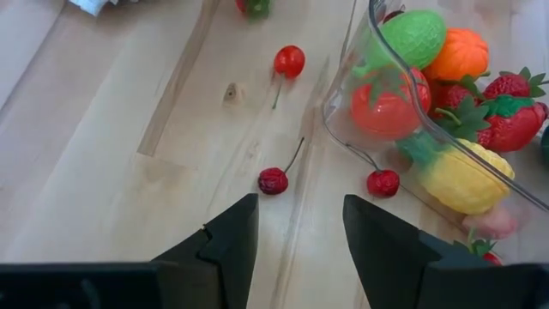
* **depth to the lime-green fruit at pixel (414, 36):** 21.3 cm
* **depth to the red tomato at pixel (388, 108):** 19.9 cm
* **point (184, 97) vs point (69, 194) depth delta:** 3.3 cm
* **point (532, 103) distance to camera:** 22.4 cm
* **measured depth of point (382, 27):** 23.1 cm
